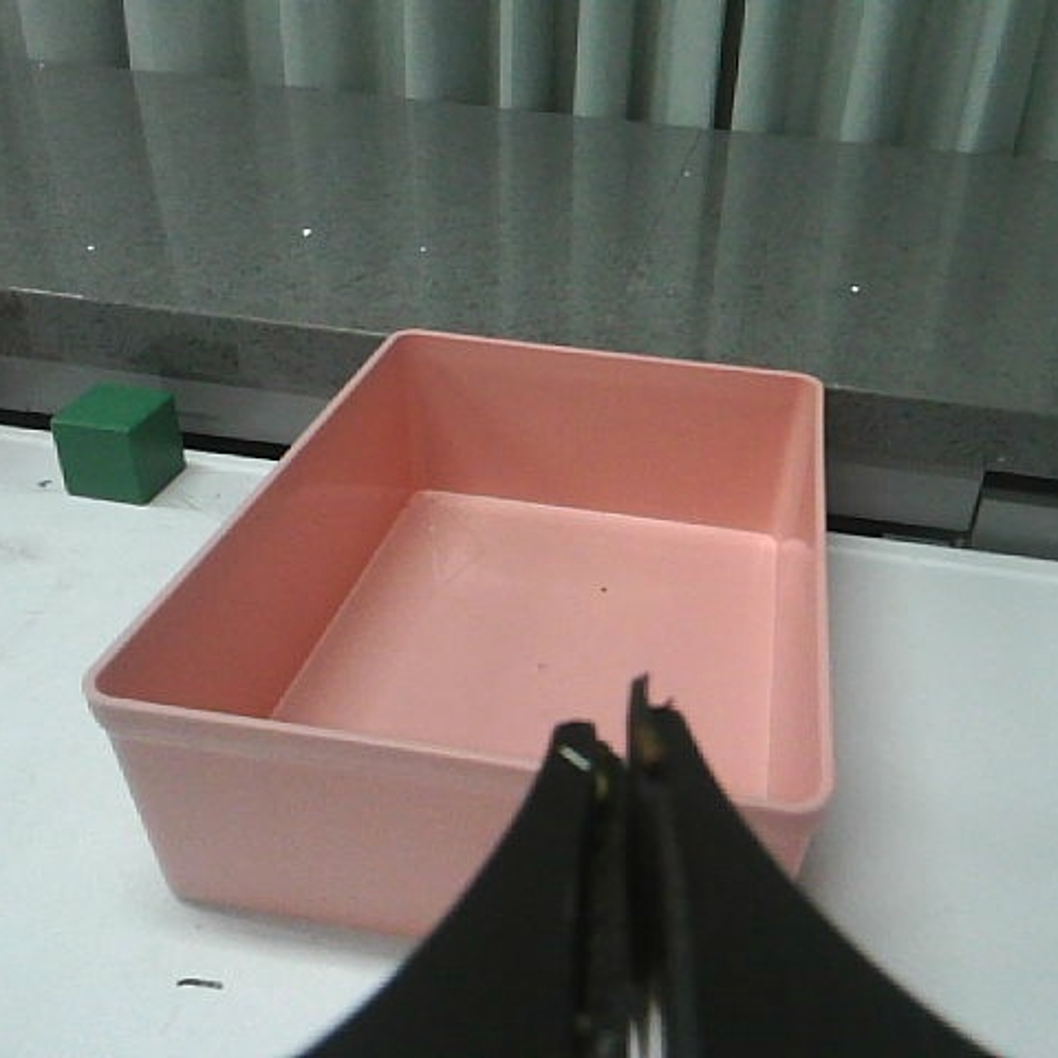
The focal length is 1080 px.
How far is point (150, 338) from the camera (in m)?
0.645
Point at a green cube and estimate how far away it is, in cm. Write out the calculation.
Location: (115, 439)
Endpoints: (107, 385), (129, 502)
Size in the image = √((129 - 107)² + (502 - 385)²) = 119 px
Actual size ≈ 7.2 cm
Distance = focal length × actual size / size in the image = 1080 × 7.2 / 119 = 65.3 cm
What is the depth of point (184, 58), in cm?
121.3
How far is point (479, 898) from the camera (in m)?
0.080
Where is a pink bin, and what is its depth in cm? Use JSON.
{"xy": [512, 527], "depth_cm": 61.8}
